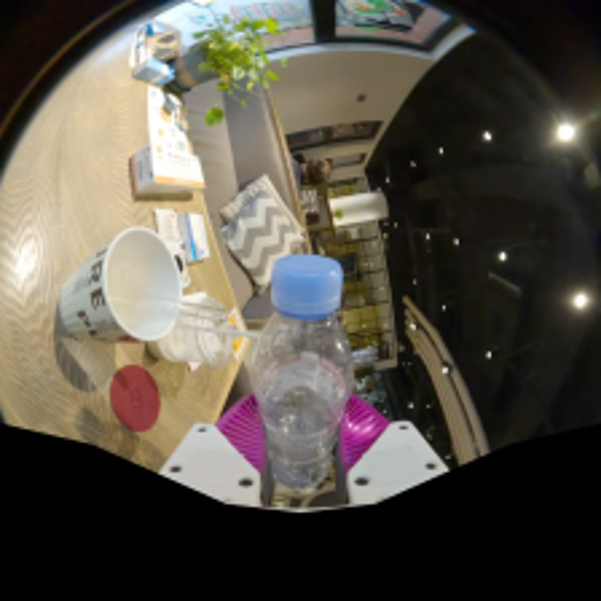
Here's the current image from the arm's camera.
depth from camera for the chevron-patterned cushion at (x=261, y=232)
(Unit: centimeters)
Approximately 113.0 centimeters.
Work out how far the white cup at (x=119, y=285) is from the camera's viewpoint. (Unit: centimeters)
About 16.0 centimeters.
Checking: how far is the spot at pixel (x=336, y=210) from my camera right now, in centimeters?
Roughly 477.9 centimeters.
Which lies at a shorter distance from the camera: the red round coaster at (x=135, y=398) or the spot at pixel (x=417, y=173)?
Should be the red round coaster at (x=135, y=398).
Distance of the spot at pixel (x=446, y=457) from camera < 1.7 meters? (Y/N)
N
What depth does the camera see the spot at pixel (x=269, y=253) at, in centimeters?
About 118.5 centimeters.
